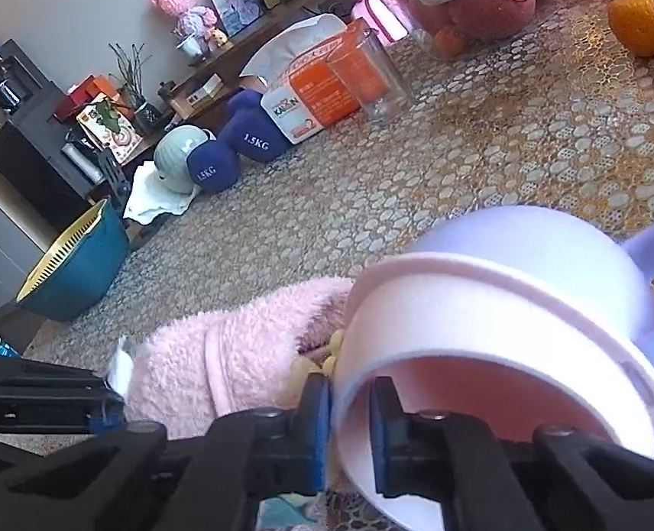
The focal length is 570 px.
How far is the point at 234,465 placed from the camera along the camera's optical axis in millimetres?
79

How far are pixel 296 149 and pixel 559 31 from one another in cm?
31.2

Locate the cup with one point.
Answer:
(516, 299)

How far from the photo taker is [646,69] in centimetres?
31.8

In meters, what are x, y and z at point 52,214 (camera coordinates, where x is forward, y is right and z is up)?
(2.848, -1.501, 0.272)

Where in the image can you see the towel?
(241, 353)

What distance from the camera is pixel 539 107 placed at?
1.215ft

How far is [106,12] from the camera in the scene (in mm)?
2263

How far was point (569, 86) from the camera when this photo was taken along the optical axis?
1.198 feet

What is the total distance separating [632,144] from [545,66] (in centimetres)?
15.6

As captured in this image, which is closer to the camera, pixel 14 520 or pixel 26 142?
pixel 14 520

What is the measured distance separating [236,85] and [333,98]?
1600mm

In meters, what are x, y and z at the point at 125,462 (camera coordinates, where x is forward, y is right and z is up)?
(0.078, -0.030, -0.030)

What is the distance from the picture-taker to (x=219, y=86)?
2.126 metres

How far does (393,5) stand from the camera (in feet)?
1.891

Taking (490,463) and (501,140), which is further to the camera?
(501,140)

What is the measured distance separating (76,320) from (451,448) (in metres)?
0.735

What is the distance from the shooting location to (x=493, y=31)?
48.1cm

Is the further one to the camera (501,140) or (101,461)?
(501,140)
